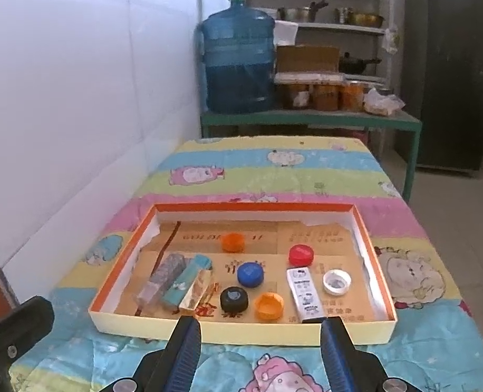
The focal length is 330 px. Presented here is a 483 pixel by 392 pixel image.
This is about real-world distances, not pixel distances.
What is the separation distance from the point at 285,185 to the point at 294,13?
70.62 inches

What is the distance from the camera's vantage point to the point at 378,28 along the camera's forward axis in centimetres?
179.7

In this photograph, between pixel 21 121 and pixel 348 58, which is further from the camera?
pixel 348 58

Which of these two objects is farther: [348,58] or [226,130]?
[348,58]

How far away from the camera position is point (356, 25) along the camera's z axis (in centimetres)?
185.3

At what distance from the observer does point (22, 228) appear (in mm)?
319

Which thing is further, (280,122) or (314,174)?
(280,122)

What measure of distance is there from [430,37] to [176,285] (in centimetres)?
207.2

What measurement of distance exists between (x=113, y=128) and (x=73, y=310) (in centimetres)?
33.1

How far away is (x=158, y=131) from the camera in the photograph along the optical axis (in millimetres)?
756

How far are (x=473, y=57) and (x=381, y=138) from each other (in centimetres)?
91.2

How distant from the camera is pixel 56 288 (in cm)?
36.3

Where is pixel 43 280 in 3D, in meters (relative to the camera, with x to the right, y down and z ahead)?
(-0.254, 0.098, 0.348)

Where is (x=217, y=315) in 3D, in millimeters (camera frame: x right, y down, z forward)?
(-26, 121, 317)

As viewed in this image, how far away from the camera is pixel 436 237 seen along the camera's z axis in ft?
4.246

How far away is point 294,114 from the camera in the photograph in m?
1.116

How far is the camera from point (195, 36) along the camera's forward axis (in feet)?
3.399
